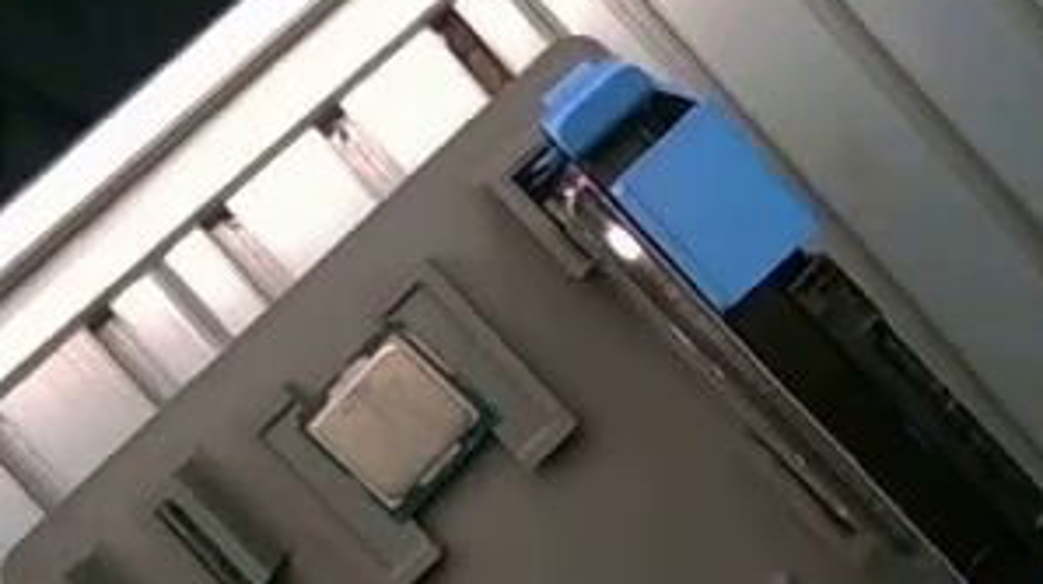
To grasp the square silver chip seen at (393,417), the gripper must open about 35 mm.
